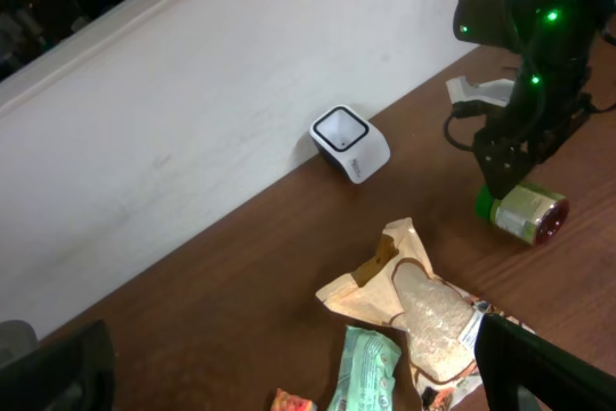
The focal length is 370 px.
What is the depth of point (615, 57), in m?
0.600
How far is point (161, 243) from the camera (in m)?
0.733
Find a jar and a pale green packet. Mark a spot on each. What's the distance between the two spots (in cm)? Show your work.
Jar: at (529, 215), depth ≈ 40.6 cm
Pale green packet: at (370, 357), depth ≈ 41.2 cm
Difference in the image plane ≈ 23.7 cm
Depth difference = 41.2 - 40.6 = 0.6 cm
Total distance = √(difference in the image plane² + depth difference²) = √(23.7² + 0.6²) = 23.7 cm
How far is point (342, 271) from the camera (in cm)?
55.5
